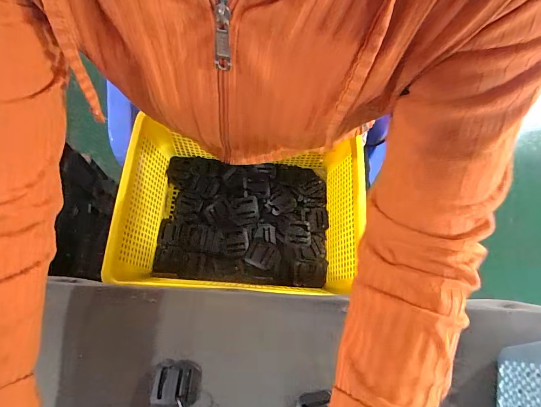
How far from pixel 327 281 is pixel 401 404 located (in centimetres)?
26.1

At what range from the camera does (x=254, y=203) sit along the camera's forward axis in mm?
489

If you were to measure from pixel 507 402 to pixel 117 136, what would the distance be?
56.1cm

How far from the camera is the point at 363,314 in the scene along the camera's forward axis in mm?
252

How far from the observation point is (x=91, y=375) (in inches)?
12.39

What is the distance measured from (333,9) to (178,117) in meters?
0.153

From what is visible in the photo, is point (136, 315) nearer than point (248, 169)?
Yes

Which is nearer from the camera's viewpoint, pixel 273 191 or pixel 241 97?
pixel 241 97

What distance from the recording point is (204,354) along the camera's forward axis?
0.330 metres

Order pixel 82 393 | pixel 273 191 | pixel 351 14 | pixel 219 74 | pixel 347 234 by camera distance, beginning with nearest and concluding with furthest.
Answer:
pixel 351 14, pixel 219 74, pixel 82 393, pixel 347 234, pixel 273 191

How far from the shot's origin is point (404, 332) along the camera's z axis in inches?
8.83

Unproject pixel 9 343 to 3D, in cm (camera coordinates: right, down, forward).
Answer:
(-18.3, 9.8, 23.1)

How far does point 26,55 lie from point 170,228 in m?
0.320

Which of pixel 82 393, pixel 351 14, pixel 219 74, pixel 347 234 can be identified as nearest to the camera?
pixel 351 14

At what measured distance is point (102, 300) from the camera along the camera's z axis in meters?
0.341

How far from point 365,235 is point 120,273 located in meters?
0.281

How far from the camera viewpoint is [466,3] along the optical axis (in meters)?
0.160

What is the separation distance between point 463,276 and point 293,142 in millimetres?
172

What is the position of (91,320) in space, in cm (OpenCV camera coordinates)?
(-18.2, 11.9, 33.3)

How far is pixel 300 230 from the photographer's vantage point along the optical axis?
0.483m

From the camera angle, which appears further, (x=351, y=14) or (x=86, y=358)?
(x=86, y=358)

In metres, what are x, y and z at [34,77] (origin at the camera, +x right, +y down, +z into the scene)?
(-0.148, -0.079, 0.205)

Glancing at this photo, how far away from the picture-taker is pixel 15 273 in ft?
0.798
